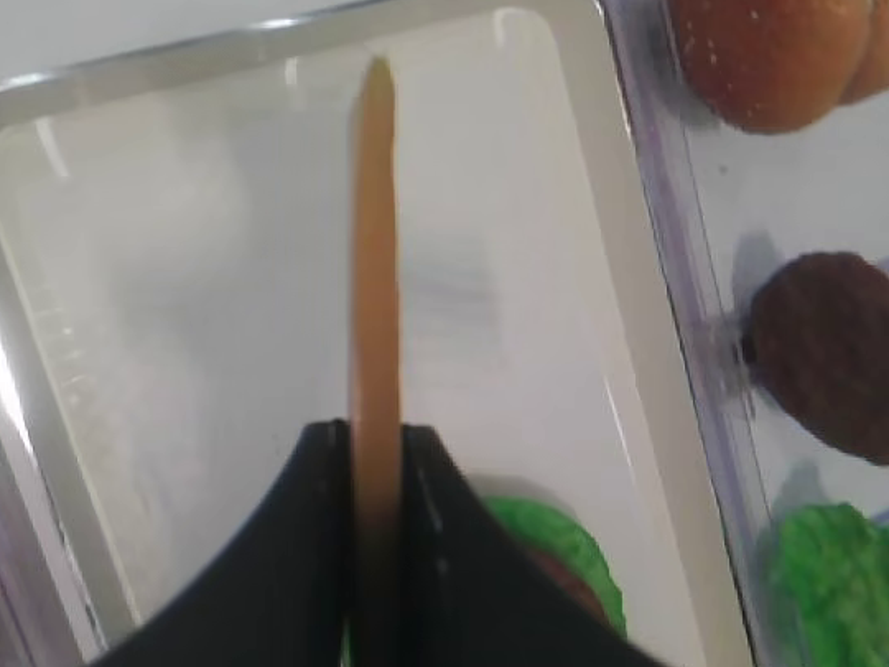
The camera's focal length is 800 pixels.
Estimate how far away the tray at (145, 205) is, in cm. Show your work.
Real size ≈ 26.2 cm
Opposite edges: (40, 468), (672, 323)
Apparent size = √((672 − 40)² + (468 − 323)²) = 648 px
Depth = focal length × real size ÷ apparent size = 800 × 26.2 ÷ 648 = 32.3 cm
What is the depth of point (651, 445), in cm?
36.7
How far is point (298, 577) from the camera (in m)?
0.078
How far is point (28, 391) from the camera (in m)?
0.295
